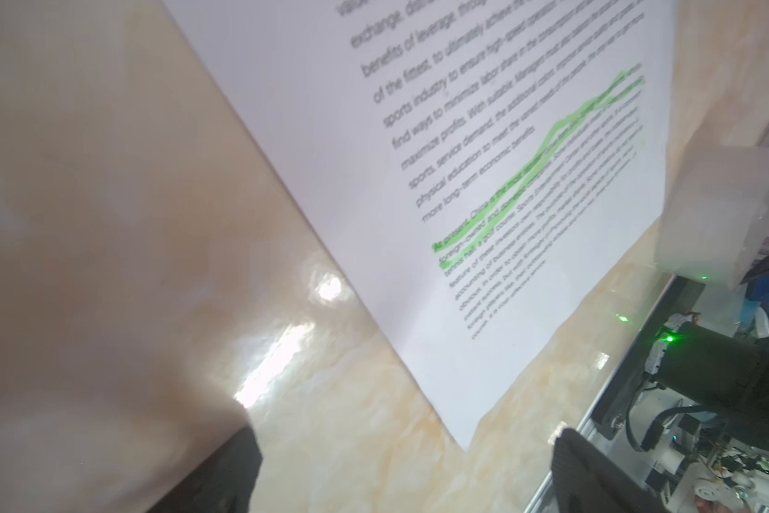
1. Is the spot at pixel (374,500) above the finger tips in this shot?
No
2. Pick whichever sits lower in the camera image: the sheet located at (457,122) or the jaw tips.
The jaw tips
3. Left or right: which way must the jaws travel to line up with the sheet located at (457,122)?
Right
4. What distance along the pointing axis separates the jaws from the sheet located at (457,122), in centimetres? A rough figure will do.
5 centimetres
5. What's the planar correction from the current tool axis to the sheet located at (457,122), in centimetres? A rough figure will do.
2 centimetres to the right, then 8 centimetres up
